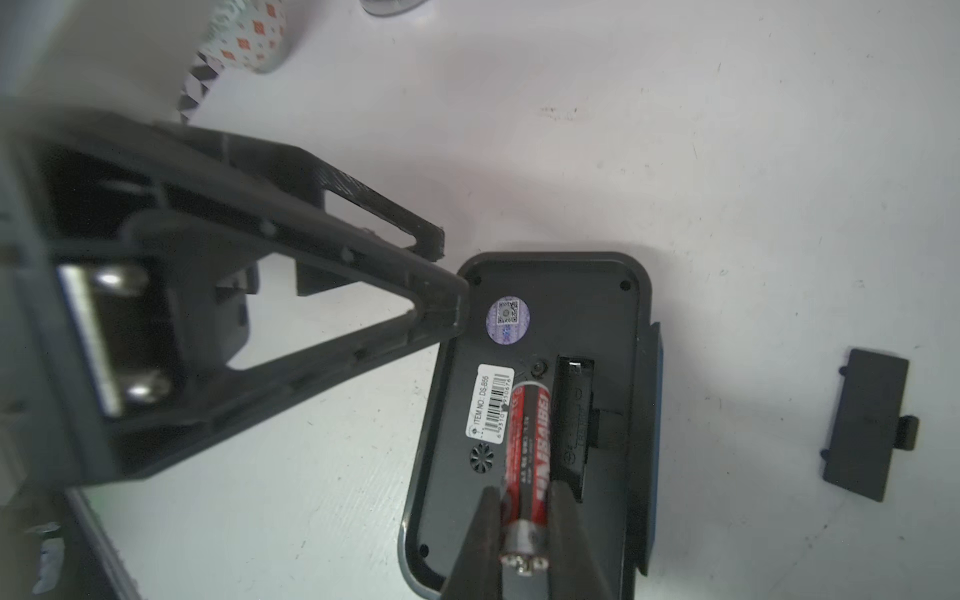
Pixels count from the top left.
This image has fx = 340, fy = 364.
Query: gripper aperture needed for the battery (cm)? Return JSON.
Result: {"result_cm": 1.2}
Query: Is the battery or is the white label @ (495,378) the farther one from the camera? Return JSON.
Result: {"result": "white label"}
